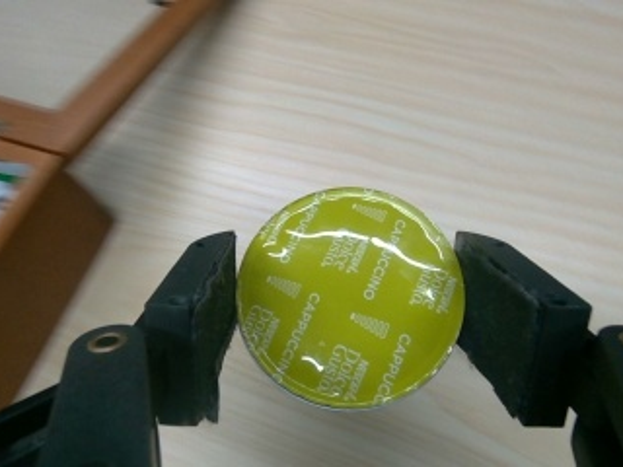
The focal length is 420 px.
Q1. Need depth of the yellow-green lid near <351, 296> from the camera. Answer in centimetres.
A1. Approximately 8.9 centimetres.

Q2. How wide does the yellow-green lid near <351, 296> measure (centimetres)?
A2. Approximately 4.8 centimetres.

